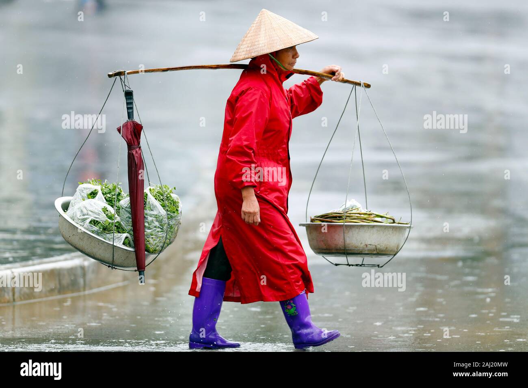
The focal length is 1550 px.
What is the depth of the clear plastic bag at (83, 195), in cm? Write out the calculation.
Opposite edges: (70, 205), (106, 202)
Physical span: about 19.9 cm
Apparent span = sqrt((106 - 70)^2 + (205 - 202)^2) = 36 px
Depth = focal length * physical span / apparent span = 1550 * 19.9 / 36 = 856.8 cm
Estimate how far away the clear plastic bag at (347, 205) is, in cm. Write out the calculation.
Opposite edges: (332, 209), (366, 209)
Physical span: about 18.8 cm
Apparent span = 366 - 332 = 34 px
Depth = focal length * physical span / apparent span = 1550 * 18.8 / 34 = 857.1 cm
